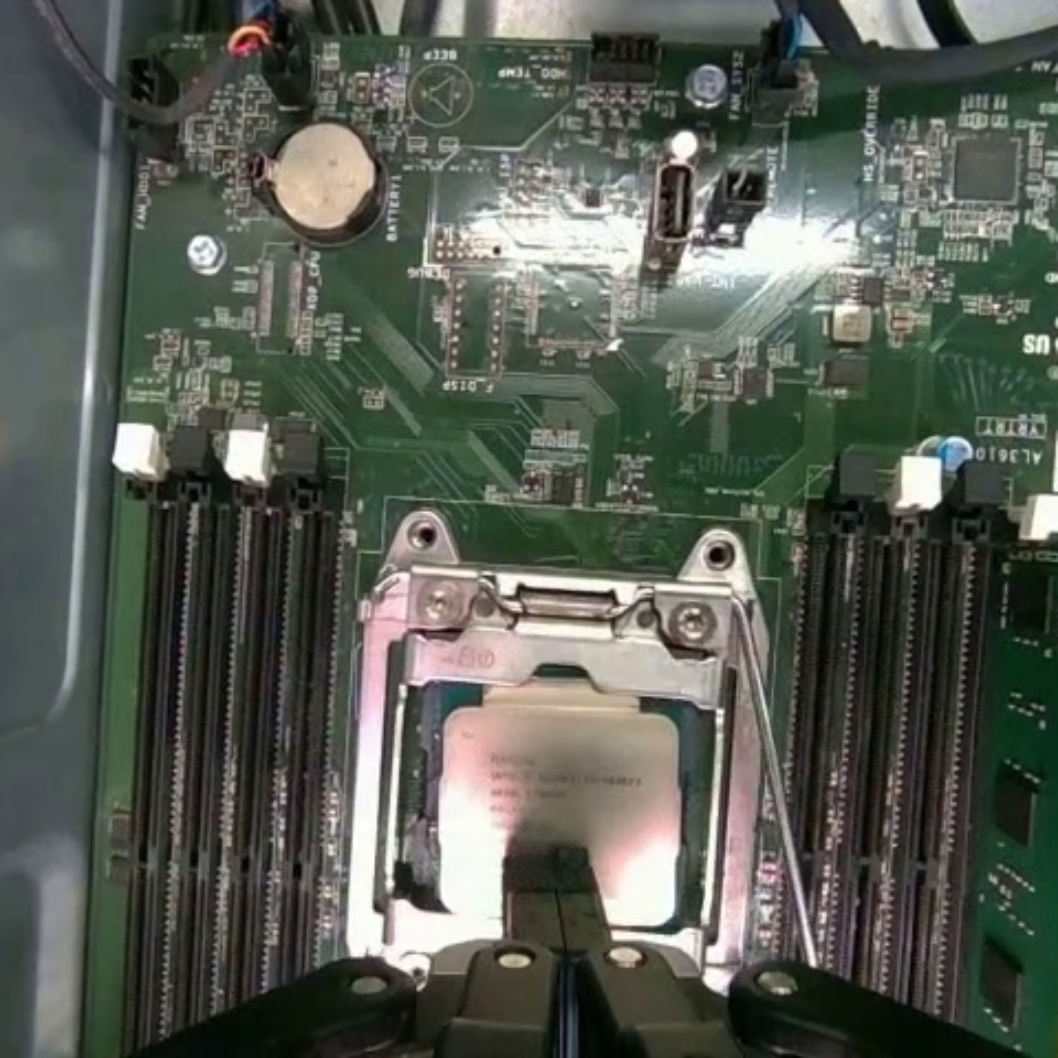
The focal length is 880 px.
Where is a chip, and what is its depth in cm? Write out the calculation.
Location: (986, 159)
Opposite edges: (953, 169), (1019, 169)
Size in the image = 1019 − 953 = 66 px
Real size ≈ 1.2 cm
Depth = focal length × real size / size in the image = 880 × 1.2 / 66 = 16.0 cm
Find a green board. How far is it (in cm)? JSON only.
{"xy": [492, 364], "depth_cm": 16.7}
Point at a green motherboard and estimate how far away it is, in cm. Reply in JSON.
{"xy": [653, 296], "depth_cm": 16.4}
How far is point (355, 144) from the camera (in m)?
0.162
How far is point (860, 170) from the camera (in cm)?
16.1
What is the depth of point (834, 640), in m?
0.159
